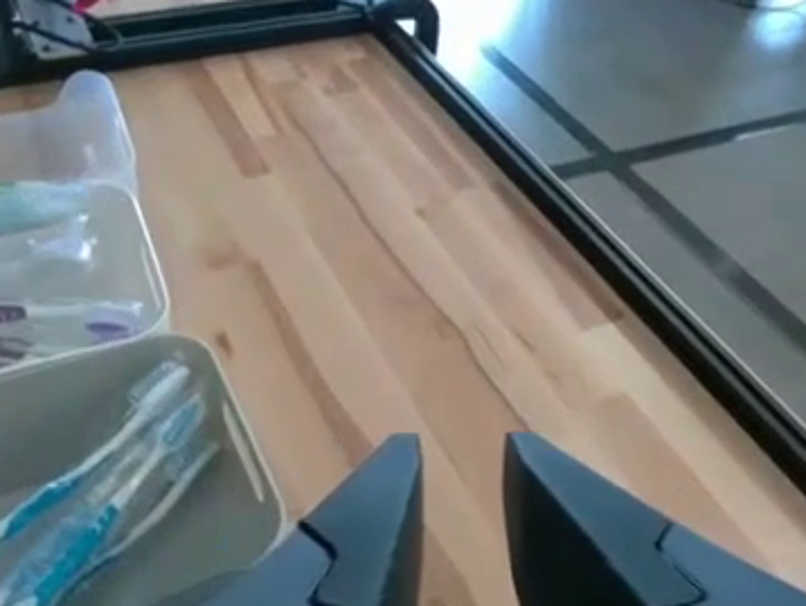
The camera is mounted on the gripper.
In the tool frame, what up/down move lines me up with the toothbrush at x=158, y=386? down 8.8 cm
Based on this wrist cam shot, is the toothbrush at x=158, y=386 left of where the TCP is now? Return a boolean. true
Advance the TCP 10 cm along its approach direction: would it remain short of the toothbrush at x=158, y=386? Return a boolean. true
